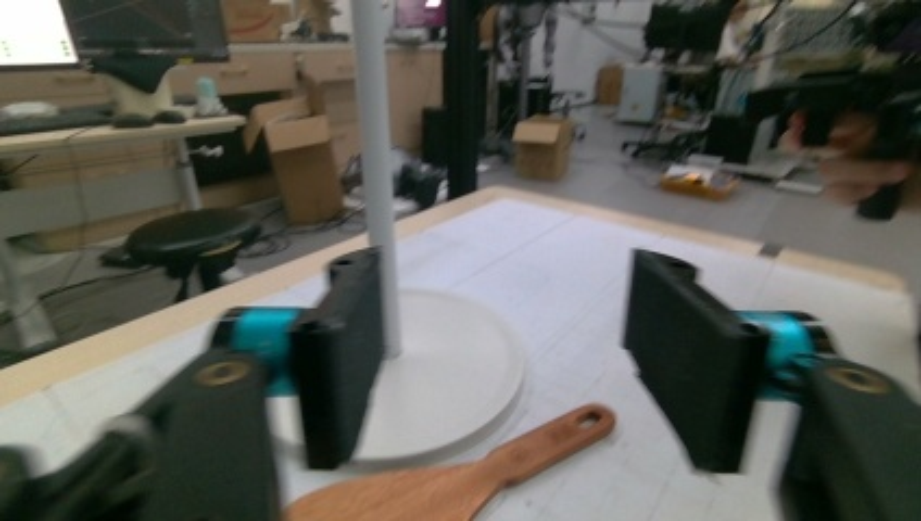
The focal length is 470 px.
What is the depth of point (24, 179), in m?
1.724
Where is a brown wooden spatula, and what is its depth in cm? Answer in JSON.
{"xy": [446, 493], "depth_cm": 26.3}
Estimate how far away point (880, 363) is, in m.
0.380
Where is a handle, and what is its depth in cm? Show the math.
Position in the image: (541, 448)
Opposite edges: (543, 426), (560, 459)
Size in the image = sqrt((560 - 543)^2 + (459 - 426)^2) = 37 px
Real size: about 2.2 cm
Depth = focal length * real size / size in the image = 470 * 2.2 / 37 = 27.9 cm
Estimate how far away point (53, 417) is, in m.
0.317
